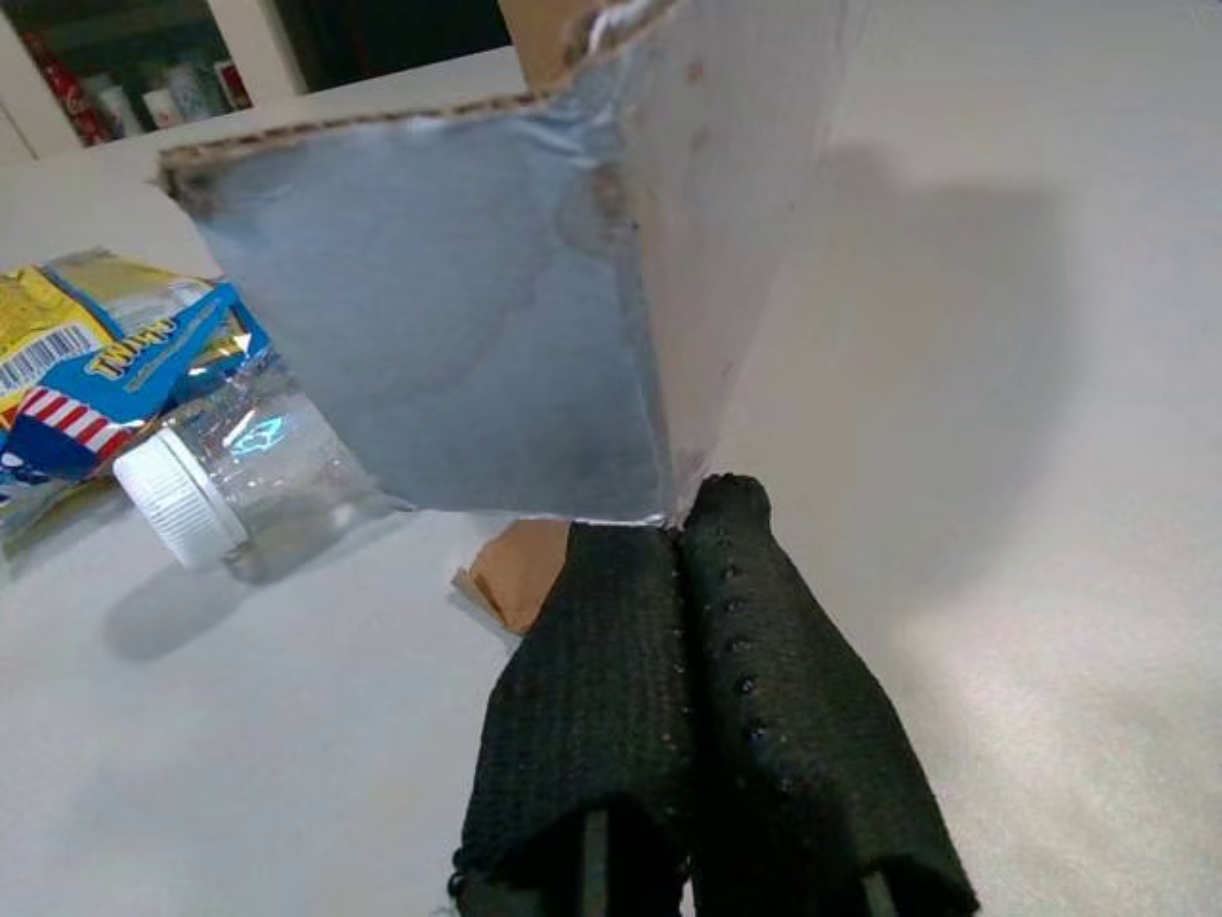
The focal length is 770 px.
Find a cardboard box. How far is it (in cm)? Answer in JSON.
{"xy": [510, 291], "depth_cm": 6.0}
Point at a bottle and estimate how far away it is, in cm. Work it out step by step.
Pixel: (249, 486)
Opposite edges: (188, 406), (304, 560)
Size in the image = √((304 - 188)² + (560 - 406)²) = 193 px
Actual size ≈ 4.5 cm
Distance = focal length · actual size / size in the image = 770 · 4.5 / 193 = 18.0 cm
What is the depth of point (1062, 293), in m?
0.214
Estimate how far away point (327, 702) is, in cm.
15.1
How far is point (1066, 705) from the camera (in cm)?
12.5
